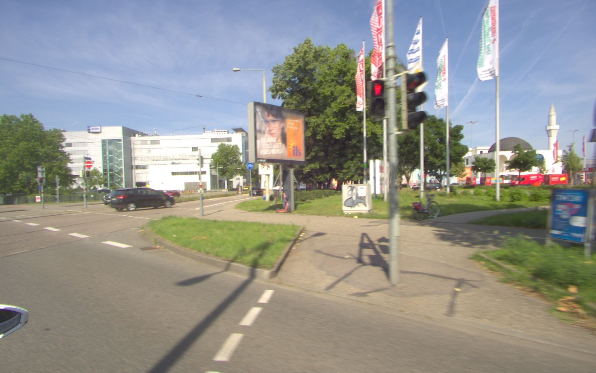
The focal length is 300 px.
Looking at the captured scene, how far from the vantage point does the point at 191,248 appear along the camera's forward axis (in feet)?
23.5

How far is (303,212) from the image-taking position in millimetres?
15281

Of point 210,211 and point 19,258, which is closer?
point 19,258

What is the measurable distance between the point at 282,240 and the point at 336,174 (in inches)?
1442

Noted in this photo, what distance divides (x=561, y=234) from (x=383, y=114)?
12.9 ft

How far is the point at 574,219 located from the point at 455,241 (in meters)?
2.79

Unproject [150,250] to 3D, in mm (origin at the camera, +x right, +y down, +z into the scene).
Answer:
(-3784, 1436, 7802)

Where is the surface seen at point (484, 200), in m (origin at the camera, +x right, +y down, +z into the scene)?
(11.57, 0.52, 18.96)

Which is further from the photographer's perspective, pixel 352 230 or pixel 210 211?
pixel 210 211

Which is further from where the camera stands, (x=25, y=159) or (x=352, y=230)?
(x=25, y=159)

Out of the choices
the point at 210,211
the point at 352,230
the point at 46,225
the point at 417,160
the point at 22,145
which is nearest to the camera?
the point at 352,230

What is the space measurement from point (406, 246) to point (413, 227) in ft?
9.67

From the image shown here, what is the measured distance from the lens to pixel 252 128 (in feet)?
48.2

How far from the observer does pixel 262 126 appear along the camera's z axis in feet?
49.2

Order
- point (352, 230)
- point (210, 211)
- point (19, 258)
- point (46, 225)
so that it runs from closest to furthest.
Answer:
1. point (19, 258)
2. point (352, 230)
3. point (46, 225)
4. point (210, 211)

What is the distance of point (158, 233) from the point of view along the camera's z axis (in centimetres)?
934

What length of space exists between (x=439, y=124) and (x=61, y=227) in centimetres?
3271

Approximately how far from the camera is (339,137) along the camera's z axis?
38685mm

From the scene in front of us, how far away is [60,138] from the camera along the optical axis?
57.0 meters

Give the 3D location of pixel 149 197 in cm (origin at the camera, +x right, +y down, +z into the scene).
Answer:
(-1085, 38, 2218)

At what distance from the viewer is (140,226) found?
13.0 metres

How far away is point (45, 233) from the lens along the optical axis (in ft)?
36.3

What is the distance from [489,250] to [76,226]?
1509cm
